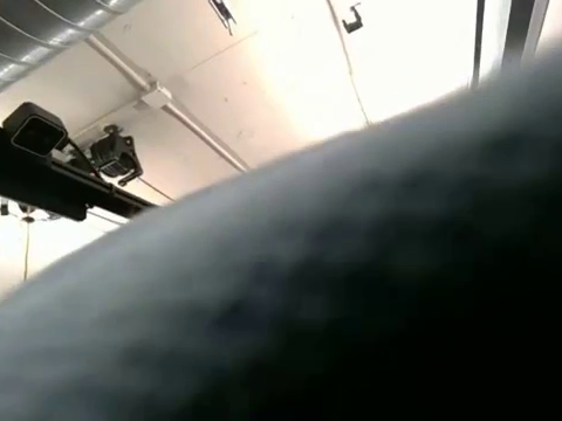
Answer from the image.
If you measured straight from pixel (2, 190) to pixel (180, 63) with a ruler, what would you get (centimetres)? 168.9
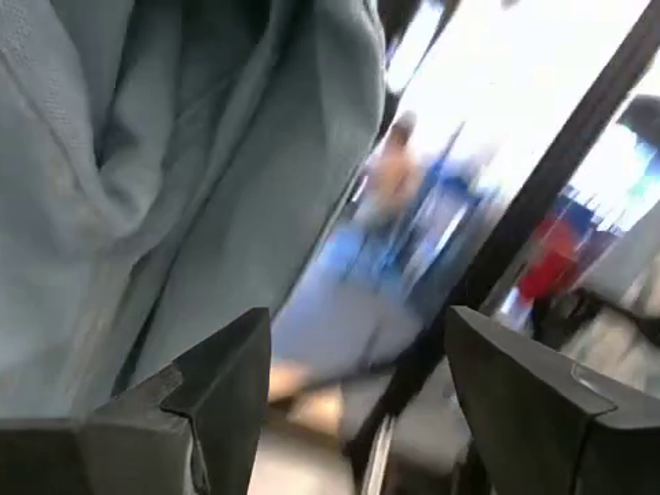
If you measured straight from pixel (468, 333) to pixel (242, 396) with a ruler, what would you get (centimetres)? 4.7
